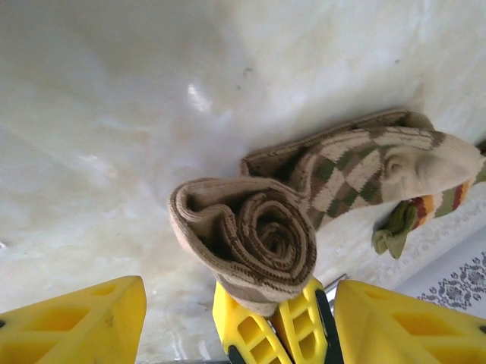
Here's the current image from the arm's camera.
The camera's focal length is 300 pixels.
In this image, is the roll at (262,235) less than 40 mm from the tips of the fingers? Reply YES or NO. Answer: YES
